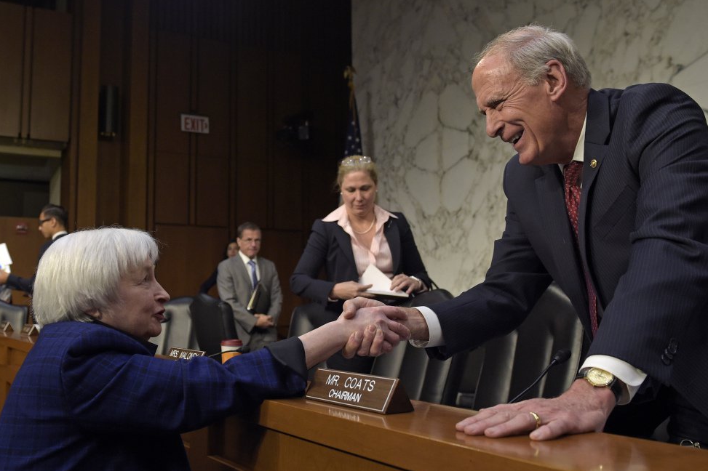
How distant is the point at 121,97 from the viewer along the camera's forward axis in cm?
972

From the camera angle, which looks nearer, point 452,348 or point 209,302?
point 452,348

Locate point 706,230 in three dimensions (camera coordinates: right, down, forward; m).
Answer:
(0.68, -0.01, 1.43)

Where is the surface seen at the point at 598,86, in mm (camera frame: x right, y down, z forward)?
(1636, -996, 4961)

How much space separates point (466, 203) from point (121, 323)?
4535mm

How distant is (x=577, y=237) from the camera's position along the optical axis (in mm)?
1740

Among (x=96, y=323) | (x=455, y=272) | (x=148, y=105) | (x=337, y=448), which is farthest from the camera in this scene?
(x=148, y=105)

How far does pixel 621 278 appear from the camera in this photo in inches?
56.2

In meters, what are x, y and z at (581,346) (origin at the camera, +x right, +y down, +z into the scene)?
(0.63, 0.31, 2.06)

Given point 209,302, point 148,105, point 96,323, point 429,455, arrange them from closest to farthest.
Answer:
point 429,455
point 96,323
point 209,302
point 148,105

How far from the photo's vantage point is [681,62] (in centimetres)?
440

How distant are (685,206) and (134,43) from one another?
913 cm

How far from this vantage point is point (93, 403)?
4.89 feet

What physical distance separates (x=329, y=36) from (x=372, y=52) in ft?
12.5

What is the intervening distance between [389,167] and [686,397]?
5.82m

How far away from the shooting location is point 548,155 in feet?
5.67

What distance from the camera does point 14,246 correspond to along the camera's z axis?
9.48 meters

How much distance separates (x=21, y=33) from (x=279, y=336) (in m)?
4.84

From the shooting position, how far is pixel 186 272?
385 inches

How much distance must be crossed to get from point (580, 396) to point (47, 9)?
32.3 ft

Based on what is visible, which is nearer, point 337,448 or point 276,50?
point 337,448

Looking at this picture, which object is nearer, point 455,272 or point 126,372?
point 126,372

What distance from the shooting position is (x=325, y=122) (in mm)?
10903
